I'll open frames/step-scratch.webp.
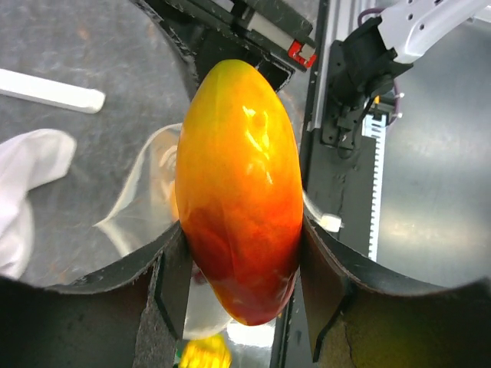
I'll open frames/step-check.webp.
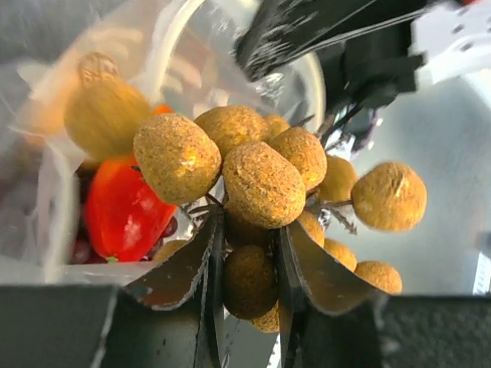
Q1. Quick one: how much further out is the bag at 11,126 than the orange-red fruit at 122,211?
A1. Around 6.8 centimeters.

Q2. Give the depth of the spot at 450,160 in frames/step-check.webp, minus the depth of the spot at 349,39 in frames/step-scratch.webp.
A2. 24.4 centimeters.

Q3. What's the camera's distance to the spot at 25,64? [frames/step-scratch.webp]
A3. Around 43.5 centimeters.

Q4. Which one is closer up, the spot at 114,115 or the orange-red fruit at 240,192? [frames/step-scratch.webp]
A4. The orange-red fruit at 240,192.

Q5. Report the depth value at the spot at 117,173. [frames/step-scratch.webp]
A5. Around 42.9 centimeters.

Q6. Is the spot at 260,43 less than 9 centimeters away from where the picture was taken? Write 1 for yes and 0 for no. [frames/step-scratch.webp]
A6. 0

